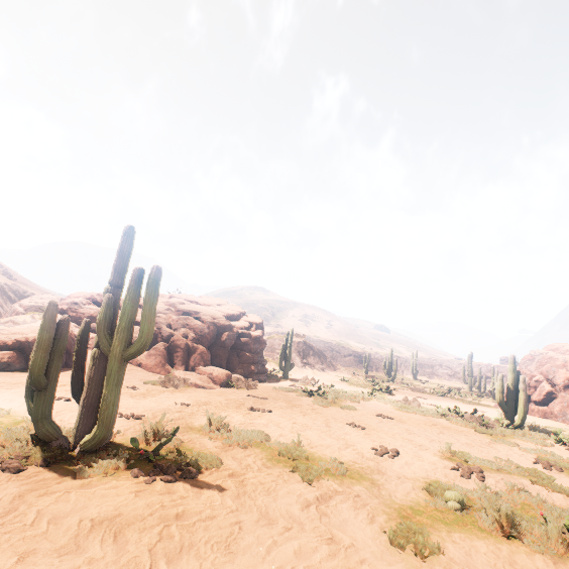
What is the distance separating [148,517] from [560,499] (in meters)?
7.14

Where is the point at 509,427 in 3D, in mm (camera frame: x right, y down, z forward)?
(8799, 5638, 12604)

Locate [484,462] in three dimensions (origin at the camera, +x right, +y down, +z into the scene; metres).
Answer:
(4.61, 4.14, 7.42)

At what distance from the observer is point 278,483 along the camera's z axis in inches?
194

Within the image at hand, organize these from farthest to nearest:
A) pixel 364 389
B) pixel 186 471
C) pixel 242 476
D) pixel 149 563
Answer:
1. pixel 364 389
2. pixel 242 476
3. pixel 186 471
4. pixel 149 563

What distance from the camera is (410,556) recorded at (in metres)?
3.48

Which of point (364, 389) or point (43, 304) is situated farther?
point (43, 304)

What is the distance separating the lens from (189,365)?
1558cm

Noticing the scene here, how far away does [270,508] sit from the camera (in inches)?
162

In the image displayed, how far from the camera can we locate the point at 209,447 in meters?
6.18

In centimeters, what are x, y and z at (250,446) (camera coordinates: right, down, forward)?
(-69, 331, 650)

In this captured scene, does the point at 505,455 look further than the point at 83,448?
Yes

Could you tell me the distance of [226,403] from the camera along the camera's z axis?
1052 centimetres

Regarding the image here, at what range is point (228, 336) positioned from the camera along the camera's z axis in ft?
56.6

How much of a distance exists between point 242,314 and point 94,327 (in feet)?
29.6

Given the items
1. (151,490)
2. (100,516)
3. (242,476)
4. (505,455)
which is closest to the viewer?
(100,516)

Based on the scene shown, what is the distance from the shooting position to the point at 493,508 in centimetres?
459

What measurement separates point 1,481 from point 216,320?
13.8m

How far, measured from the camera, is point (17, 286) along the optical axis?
156 ft

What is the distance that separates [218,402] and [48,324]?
21.6ft

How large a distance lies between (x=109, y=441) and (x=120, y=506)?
190 cm

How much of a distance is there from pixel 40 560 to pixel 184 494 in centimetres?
169

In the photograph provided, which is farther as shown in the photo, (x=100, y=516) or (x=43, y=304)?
(x=43, y=304)
